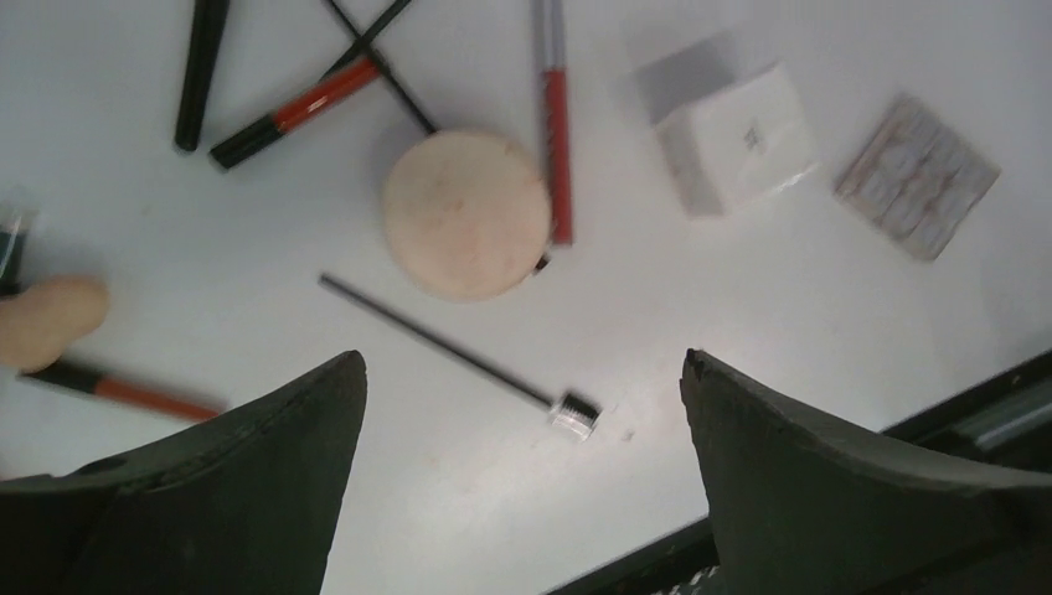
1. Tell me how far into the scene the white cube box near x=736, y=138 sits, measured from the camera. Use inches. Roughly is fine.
approximately 10 inches
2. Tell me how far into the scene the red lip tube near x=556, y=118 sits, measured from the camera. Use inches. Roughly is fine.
approximately 11 inches
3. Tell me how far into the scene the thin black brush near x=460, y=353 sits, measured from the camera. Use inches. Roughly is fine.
approximately 12 inches
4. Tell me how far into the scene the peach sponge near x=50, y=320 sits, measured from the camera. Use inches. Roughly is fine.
approximately 10 inches
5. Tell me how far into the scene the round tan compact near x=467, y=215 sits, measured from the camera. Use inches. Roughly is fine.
approximately 11 inches
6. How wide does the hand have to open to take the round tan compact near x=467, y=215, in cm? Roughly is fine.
approximately 9 centimeters
